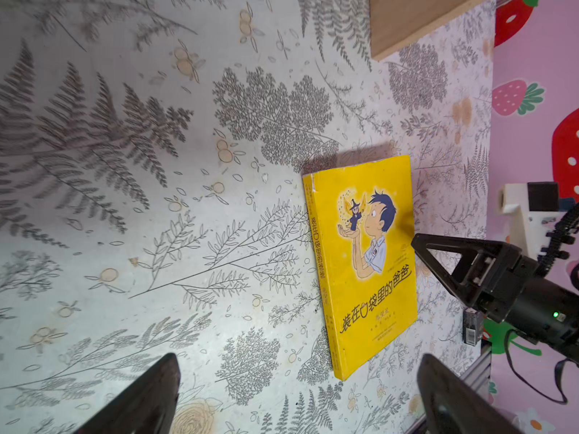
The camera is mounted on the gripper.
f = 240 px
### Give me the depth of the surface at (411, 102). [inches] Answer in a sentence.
In camera coordinates, the surface at (411, 102) has a depth of 13 in.

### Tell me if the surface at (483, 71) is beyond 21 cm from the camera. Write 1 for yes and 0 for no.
1

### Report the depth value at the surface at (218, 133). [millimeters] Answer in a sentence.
In this image, the depth of the surface at (218, 133) is roughly 189 mm.

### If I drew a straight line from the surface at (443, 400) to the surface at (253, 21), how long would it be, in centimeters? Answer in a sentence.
The segment joining the surface at (443, 400) and the surface at (253, 21) has a length of 25 cm.

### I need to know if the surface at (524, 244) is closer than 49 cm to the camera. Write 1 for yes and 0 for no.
1

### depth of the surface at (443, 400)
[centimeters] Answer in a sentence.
From the viewpoint of this photo, the surface at (443, 400) is 7 cm away.

